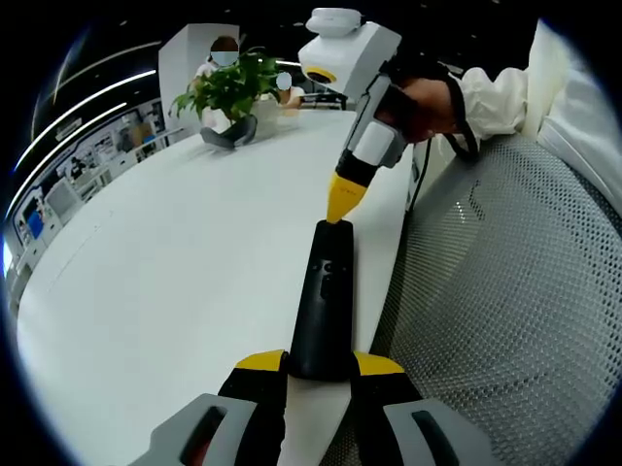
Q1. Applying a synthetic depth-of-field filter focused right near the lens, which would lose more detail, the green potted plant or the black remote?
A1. The green potted plant.

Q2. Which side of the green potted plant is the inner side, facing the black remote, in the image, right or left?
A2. Right.

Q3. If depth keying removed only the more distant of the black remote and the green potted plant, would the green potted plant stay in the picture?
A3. No.

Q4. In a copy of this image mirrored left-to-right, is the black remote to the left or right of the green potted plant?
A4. Left.

